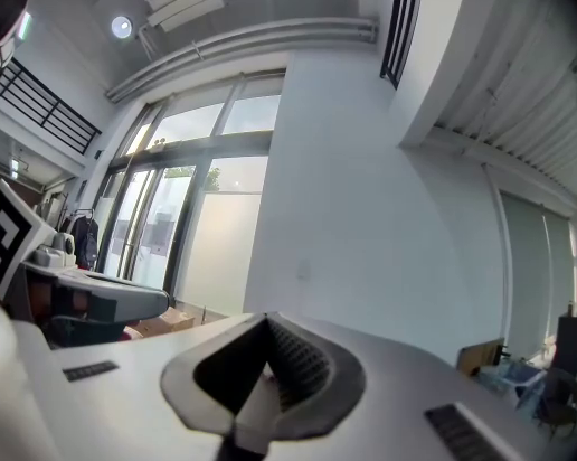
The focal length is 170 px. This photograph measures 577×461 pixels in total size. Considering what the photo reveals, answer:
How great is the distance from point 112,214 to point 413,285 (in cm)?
369.6

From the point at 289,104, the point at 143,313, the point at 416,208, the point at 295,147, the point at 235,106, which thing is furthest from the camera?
the point at 235,106

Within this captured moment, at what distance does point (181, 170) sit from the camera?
189.5 cm

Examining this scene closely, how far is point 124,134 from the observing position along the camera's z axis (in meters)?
2.277

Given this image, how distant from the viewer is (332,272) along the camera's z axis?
1.111 meters

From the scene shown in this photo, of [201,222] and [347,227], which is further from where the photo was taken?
[201,222]

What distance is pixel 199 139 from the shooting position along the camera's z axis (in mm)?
1941

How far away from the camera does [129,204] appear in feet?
6.009

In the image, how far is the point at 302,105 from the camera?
1.553m

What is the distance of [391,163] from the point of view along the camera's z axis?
128.7cm

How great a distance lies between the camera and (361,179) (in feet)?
4.167

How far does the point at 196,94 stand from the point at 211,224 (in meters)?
2.849

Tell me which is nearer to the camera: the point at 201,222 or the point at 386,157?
the point at 386,157

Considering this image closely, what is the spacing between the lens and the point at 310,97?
1.584m

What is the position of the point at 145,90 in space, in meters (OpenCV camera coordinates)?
(-3.007, -3.103, 2.216)

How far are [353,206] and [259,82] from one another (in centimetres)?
273.6

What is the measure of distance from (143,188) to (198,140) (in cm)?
106.6

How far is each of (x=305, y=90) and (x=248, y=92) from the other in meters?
1.184

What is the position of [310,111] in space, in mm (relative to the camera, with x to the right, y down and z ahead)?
(249, -1215, 1518)

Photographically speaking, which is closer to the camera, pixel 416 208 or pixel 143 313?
pixel 143 313

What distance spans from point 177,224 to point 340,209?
65.73 inches

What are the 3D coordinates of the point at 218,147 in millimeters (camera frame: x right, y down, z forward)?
(-863, -1060, 1874)

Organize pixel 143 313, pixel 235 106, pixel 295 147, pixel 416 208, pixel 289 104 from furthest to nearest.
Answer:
1. pixel 235 106
2. pixel 289 104
3. pixel 295 147
4. pixel 416 208
5. pixel 143 313
